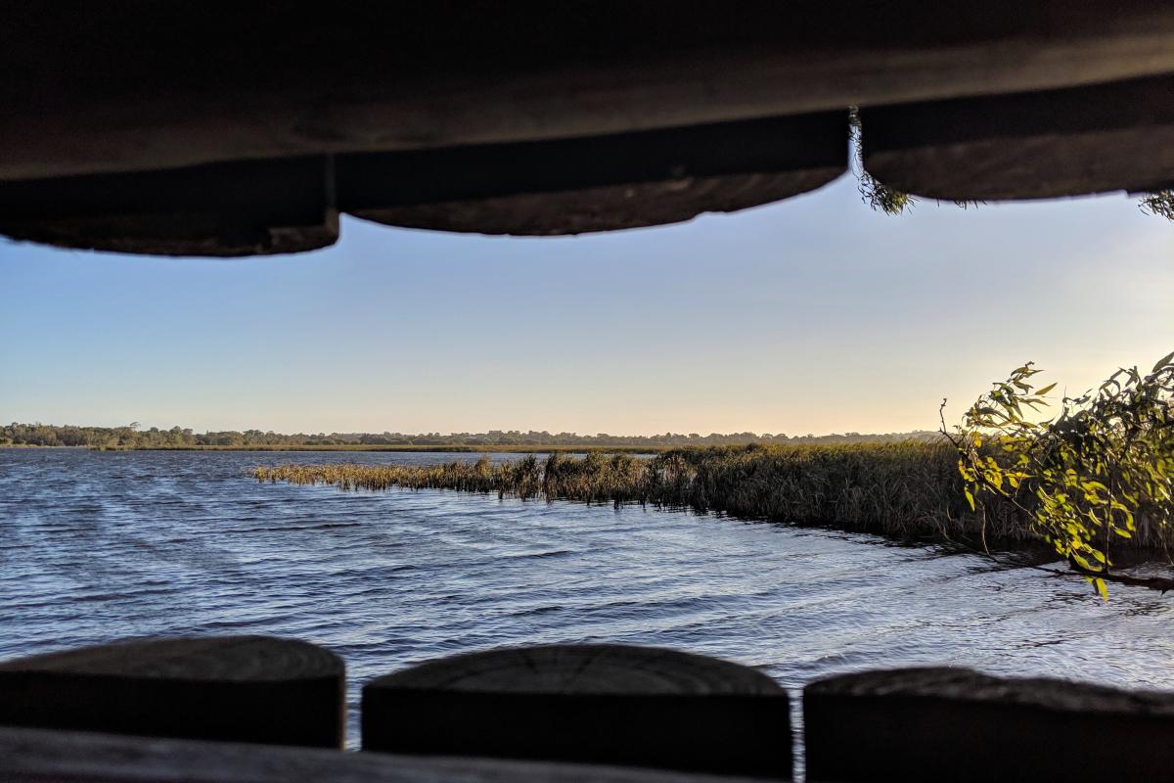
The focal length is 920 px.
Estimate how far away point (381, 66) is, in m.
0.244
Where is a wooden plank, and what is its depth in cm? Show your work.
Position in the image: (598, 178)
Edges: (340, 200), (844, 158)
Size in the image = √((844 − 340)² + (200 − 158)²) = 506 px
True size ≈ 14.0 cm
Distance from the camera = focal length × true size / size in the image = 920 × 14.0 / 506 = 25.5 cm
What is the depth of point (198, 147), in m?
0.250
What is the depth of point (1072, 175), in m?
0.253
